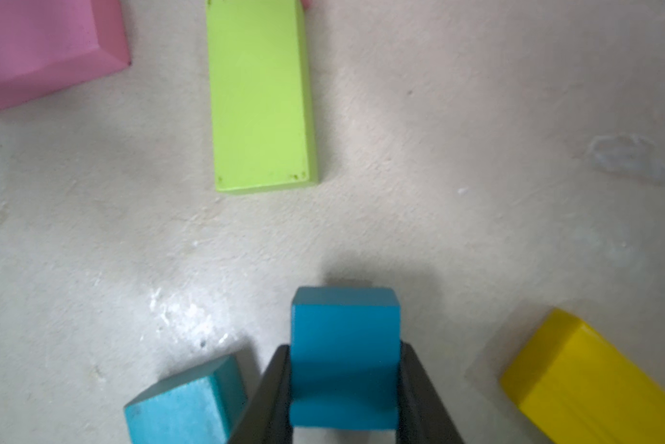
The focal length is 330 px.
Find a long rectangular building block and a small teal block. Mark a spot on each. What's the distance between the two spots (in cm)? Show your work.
Long rectangular building block: pixel (257, 44), depth: about 10.3 cm
Small teal block: pixel (344, 351), depth: about 8.6 cm
Offset across the image: about 8.7 cm
Depth offset = 10.3 - 8.6 = 1.7 cm
Distance = sqrt(offset across the image^2 + depth offset^2) = sqrt(8.7^2 + 1.7^2) = 8.9 cm
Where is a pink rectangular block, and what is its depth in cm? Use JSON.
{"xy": [36, 40], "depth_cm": 10.9}
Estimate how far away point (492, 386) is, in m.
0.102
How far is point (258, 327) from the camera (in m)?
0.109
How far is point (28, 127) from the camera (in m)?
0.122
